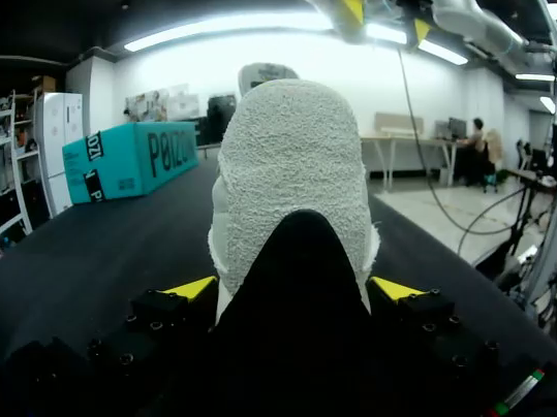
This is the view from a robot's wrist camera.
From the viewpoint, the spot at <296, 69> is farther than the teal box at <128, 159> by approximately 2.33 meters.
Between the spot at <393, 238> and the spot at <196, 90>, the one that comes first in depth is the spot at <393, 238>.
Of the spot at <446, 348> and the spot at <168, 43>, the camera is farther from the spot at <168, 43>.
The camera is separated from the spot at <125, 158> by 0.37 meters.
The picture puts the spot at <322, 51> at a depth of 2.62 meters.
